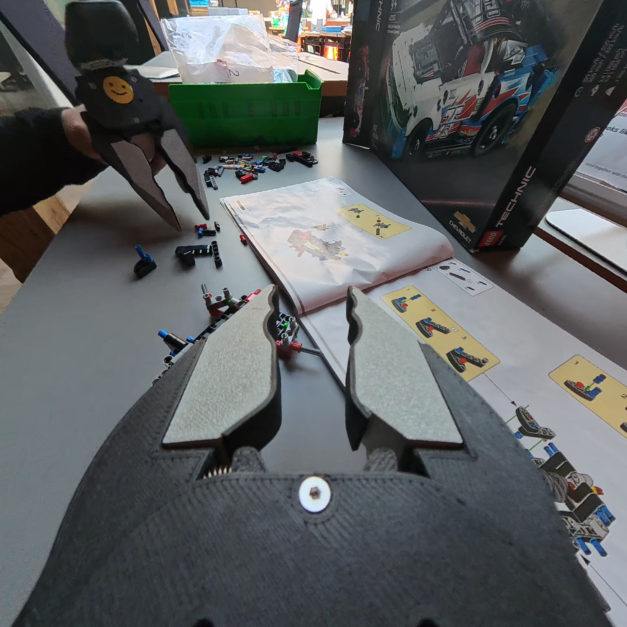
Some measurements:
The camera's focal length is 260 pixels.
In this image, the depth of the green bin at pixel <247, 112> is roughly 51.0 centimeters.
In this image, the depth of the spot at pixel <90, 305> is roughly 24.6 centimeters.
In this image, the depth of the open instruction booklet at pixel <339, 244> is roughly 30.1 centimeters.
In this image, the depth of the spot at pixel <479, 229> is roughly 28.7 centimeters.
In this image, the depth of the spot at pixel <24, 98> is roughly 324.3 centimeters.
In this image, the depth of the spot at pixel <564, 265> is roughly 29.1 centimeters.
